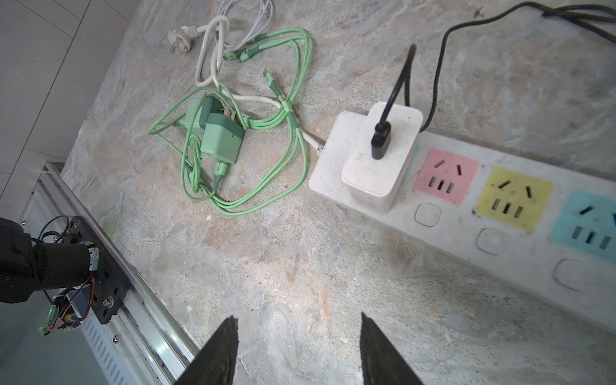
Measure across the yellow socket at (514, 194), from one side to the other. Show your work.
Actual size ≈ 3.5 cm
Edges: (504, 223), (522, 173)
Size in the image = √((522 − 504)² + (223 − 173)²) = 53 px
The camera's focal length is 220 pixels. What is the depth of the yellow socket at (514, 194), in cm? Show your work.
Distance from the camera = focal length × actual size / size in the image = 220 × 3.5 / 53 = 14.5 cm
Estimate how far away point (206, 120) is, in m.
0.282
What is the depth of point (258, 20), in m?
0.306
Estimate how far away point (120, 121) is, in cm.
40.8
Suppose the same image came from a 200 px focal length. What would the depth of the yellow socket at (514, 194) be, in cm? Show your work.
Distance from the camera = focal length × actual size / size in the image = 200 × 3.5 / 53 = 13.2 cm
